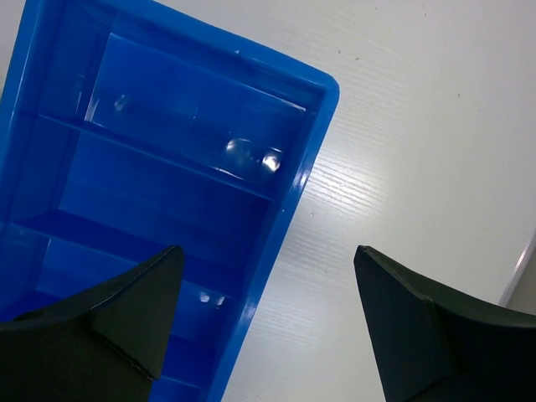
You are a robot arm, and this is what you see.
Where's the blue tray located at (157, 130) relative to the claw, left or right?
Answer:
left
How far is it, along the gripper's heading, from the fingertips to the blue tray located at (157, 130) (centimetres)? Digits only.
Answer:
15.7
